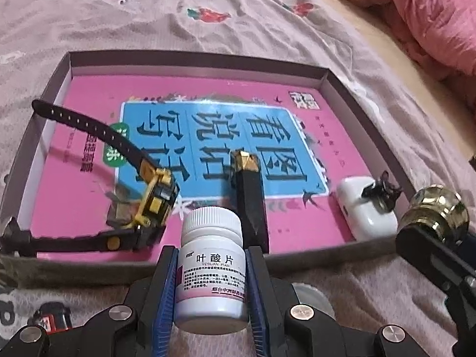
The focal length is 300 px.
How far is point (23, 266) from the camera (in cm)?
13.4
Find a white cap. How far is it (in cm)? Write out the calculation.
Position in the image: (212, 220)
Endpoints: (182, 226), (241, 226)
Span in pixels = 241 - 182 = 59 px
Actual span: about 2.3 cm
Distance = focal length * actual span / span in pixels = 300 * 2.3 / 59 = 11.7 cm
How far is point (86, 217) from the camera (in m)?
0.183
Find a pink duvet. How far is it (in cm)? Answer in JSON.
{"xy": [448, 21], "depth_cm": 46.8}
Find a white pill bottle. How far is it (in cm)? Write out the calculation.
Position in the image: (212, 259)
Endpoints: (177, 270), (245, 270)
Span in pixels = 245 - 177 = 68 px
Actual span: about 2.4 cm
Distance = focal length * actual span / span in pixels = 300 * 2.4 / 68 = 10.6 cm
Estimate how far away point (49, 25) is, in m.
0.340
